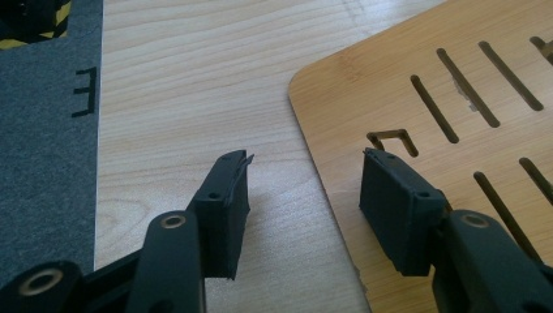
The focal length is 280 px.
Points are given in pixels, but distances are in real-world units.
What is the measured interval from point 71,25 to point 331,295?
1.422 meters

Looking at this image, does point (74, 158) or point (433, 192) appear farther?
point (74, 158)

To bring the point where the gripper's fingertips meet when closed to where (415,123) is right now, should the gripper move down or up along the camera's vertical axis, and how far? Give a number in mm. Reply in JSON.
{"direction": "up", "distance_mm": 19}

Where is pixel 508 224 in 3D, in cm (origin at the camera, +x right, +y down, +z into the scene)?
(7.0, 2.1, 8.6)

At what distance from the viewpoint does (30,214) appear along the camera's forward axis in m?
0.783

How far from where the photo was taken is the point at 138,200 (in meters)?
0.121

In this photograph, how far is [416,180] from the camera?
0.244 feet

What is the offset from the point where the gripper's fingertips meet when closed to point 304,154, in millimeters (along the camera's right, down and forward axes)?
(3, -8, 15)

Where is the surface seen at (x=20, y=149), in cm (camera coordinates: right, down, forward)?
(-79.8, -2.2, 87.2)

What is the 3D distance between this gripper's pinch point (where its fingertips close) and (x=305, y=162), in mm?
14

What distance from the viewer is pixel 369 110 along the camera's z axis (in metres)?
0.112

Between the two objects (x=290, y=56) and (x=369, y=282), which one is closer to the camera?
(x=369, y=282)

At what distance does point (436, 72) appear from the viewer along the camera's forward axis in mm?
106

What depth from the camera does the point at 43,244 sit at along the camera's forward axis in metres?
0.752

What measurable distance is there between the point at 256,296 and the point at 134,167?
0.255 ft

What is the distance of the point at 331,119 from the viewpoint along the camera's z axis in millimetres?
127

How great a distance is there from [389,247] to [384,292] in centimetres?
2.8

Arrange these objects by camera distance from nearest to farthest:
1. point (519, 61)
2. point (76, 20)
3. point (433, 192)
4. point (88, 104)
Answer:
point (433, 192) < point (519, 61) < point (88, 104) < point (76, 20)

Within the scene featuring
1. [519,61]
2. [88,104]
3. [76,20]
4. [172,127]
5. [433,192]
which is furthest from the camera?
[76,20]

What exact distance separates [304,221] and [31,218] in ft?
3.180

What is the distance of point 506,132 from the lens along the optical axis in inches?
3.84

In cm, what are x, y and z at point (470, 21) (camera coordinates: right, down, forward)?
(7.6, -5.3, 11.0)

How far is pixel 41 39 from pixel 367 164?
1.430 metres

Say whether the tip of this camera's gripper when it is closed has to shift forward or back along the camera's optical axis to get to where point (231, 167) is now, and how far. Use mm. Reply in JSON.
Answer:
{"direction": "back", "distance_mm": 37}

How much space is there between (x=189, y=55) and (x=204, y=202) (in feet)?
0.397

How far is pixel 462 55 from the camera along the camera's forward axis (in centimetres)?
10.6
